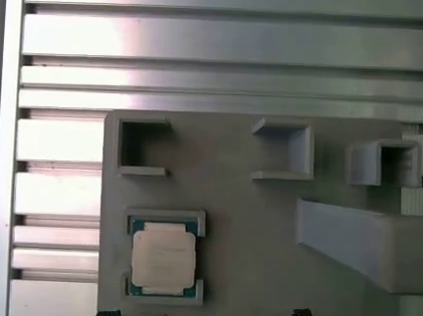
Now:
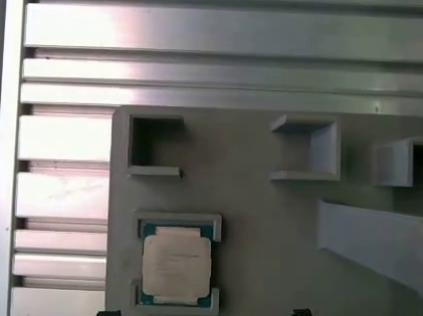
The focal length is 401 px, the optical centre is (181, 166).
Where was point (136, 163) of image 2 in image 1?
[125, 163]
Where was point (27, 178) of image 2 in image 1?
[25, 177]
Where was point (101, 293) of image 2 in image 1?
[94, 285]
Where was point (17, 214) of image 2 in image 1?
[16, 211]
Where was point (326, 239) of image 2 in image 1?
[303, 234]
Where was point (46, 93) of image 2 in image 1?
[43, 98]
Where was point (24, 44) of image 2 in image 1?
[22, 52]
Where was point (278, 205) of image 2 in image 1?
[259, 202]
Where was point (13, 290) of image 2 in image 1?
[12, 282]
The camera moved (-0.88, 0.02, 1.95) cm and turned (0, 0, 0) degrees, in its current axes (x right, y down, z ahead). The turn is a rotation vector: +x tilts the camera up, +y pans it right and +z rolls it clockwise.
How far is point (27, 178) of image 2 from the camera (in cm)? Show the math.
Match in image 1: (25, 177)
Lens distortion: small
Corrected for the turn = (25, 177) rotated by (0, 0, 0) degrees = (25, 177)
Shift in x = 25 - 27 = -2 px, too small to triangulate
Depth: about 27.7 cm
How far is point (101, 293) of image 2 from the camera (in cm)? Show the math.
Match in image 1: (94, 285)
Lens distortion: small
Corrected for the turn = (94, 285) rotated by (0, 0, 0) degrees = (94, 285)
Shift in y = 285 - 293 = -8 px, too small to triangulate
Depth: about 27.4 cm
